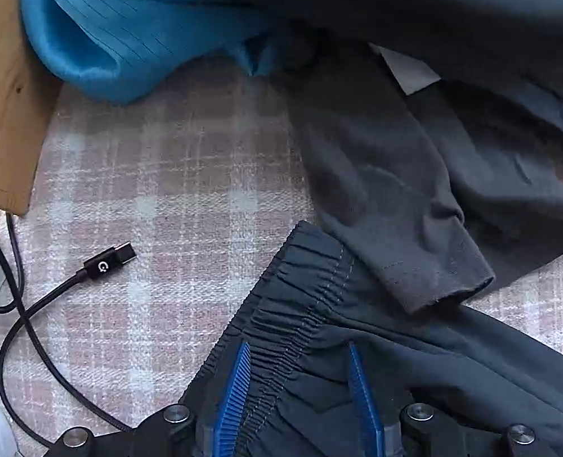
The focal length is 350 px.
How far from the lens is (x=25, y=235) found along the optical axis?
15.7cm

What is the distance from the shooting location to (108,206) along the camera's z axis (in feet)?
0.524

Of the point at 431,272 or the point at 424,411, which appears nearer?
the point at 424,411

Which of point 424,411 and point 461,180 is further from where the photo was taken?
point 461,180

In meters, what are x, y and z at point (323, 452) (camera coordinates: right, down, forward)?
(0.017, 0.094, 0.123)

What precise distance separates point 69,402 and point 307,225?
0.491 ft

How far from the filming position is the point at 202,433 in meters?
0.068

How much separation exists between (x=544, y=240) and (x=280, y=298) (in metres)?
0.141

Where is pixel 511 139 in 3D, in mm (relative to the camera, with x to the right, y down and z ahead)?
(126, -52, 157)

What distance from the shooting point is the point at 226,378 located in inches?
3.49

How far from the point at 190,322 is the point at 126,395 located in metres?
0.050

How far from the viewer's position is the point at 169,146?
16.7 cm

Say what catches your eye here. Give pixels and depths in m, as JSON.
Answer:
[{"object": "pink-and-white checked cloth", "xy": [169, 190], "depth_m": 0.161}, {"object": "bright blue pinstriped garment", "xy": [96, 4], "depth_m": 0.123}]

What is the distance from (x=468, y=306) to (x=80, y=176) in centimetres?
21.1

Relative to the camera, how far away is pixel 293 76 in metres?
0.174

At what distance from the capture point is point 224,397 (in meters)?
0.081

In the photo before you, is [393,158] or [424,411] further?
[393,158]

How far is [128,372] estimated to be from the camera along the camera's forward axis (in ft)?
0.461
